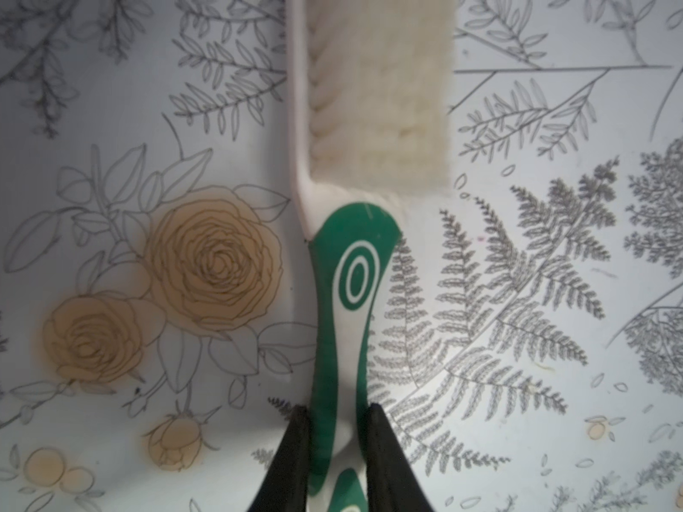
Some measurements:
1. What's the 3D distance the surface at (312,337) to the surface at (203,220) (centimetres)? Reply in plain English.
The vector from the surface at (312,337) to the surface at (203,220) has a length of 5 cm.
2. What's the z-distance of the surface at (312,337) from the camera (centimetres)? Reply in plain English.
In camera coordinates, the surface at (312,337) has a depth of 9 cm.
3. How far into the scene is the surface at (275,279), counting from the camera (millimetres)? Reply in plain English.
The surface at (275,279) lies at roughly 89 mm from the camera.
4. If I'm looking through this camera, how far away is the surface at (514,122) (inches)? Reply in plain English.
The z-distance from the camera to the surface at (514,122) is 4 in.
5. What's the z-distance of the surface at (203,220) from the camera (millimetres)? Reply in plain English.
The surface at (203,220) appears at a camera distance of 83 mm.
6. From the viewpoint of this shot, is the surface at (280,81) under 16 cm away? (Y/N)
Y
